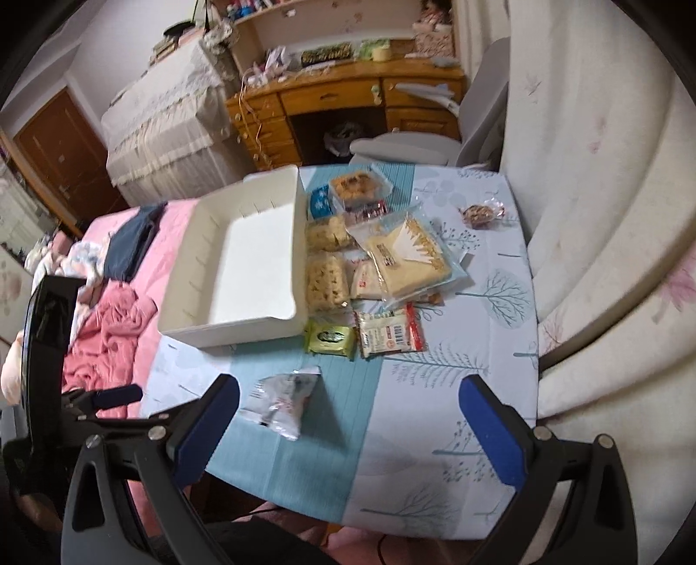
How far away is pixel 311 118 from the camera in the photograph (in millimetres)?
1279

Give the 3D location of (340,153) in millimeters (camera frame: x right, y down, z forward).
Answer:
(-56, -893, 1457)

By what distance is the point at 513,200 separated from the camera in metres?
0.46

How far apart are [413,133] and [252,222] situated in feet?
2.64

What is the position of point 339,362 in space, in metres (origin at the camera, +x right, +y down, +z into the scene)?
(-0.013, 0.086, 0.355)

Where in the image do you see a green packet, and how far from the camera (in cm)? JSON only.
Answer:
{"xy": [330, 339], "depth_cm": 35.6}

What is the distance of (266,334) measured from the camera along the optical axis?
36.1 centimetres

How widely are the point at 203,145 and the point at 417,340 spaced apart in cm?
156.0

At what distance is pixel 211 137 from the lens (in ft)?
3.73

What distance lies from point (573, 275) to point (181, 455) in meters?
0.36

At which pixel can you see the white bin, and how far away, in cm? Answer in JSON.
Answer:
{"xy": [247, 260], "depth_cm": 47.5}

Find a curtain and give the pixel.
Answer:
[587,173]

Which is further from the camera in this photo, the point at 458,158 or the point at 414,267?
the point at 458,158

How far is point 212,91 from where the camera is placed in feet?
3.27

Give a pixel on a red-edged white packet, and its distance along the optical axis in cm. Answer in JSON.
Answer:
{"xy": [389, 334], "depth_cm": 34.6}

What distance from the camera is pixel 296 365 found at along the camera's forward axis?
0.36 meters

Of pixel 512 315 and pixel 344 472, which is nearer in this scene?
pixel 344 472

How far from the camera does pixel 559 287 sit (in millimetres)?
263

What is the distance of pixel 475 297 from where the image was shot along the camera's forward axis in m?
0.36

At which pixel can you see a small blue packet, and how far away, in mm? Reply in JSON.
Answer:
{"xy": [319, 201], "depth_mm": 458}

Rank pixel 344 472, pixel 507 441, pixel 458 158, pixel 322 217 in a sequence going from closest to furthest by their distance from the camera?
pixel 507 441
pixel 344 472
pixel 322 217
pixel 458 158

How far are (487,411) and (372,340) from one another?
0.854 ft
